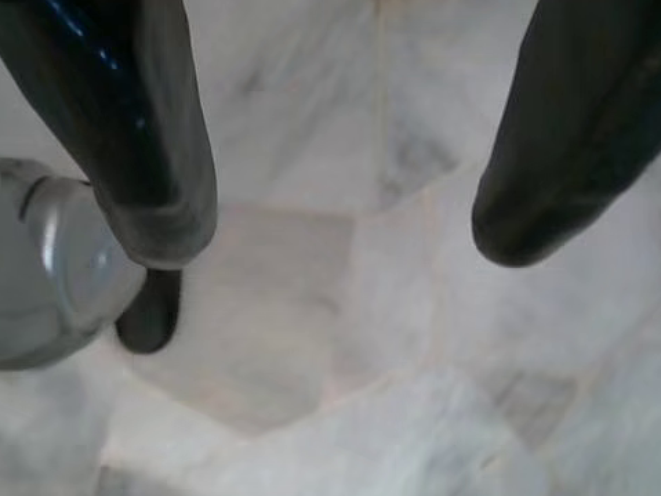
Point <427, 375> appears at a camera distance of 24.5 inches.
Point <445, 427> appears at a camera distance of 24.4 inches.
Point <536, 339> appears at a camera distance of 25.7 inches.
